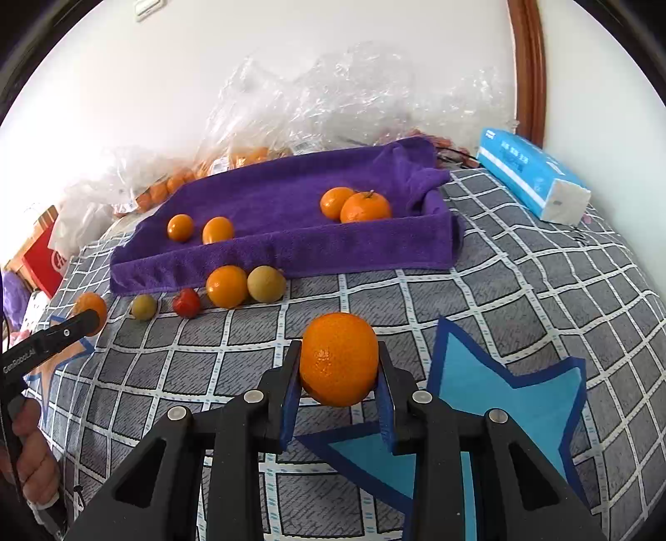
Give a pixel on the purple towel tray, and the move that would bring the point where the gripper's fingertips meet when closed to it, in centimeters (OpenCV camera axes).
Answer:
[291, 250], offset (-3.4, -6.0, 5.2)

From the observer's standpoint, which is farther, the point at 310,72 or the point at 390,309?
the point at 310,72

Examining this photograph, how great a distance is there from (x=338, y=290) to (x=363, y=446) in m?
0.109

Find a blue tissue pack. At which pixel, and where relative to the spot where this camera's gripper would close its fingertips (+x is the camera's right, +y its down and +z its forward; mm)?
(529, 179), offset (209, -151, 77)

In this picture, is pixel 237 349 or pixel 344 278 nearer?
pixel 237 349

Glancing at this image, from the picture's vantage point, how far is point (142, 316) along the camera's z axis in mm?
174

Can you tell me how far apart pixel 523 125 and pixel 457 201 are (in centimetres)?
40.2

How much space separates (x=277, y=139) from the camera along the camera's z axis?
35.9 centimetres

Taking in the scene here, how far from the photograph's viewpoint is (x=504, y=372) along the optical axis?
11.5 centimetres

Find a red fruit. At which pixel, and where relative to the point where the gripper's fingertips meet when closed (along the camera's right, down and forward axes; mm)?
(186, 303), offset (-115, -22, 39)

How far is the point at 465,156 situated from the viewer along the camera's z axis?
0.337 m

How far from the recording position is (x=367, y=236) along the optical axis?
0.175 m

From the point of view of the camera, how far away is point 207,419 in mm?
66

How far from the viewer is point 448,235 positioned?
0.171 m

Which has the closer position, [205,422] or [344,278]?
[205,422]

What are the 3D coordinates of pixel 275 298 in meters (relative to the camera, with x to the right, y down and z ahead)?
(-0.044, 0.011, 0.177)

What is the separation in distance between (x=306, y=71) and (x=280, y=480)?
0.559m

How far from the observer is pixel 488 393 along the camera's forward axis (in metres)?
0.110

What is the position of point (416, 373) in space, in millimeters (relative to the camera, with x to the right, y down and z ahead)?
(43, 49, 129)
